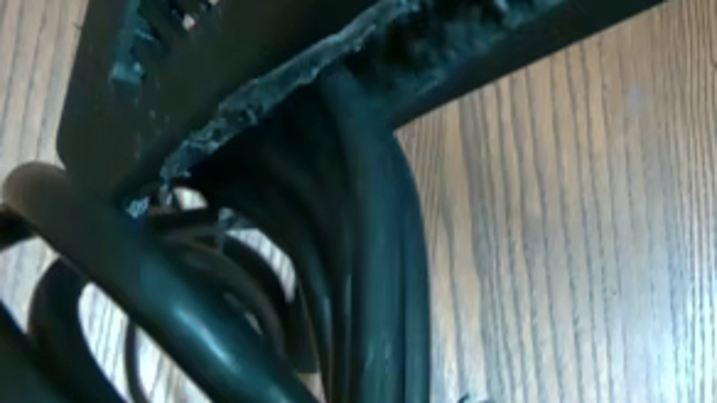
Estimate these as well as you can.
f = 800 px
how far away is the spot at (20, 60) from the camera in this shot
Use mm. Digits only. 376
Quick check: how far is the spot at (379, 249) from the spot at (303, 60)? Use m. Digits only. 0.023
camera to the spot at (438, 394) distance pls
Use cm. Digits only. 34.5
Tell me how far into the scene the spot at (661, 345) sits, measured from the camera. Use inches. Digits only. 14.0
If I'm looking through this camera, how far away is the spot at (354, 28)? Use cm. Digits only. 8.3
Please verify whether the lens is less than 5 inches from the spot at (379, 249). yes
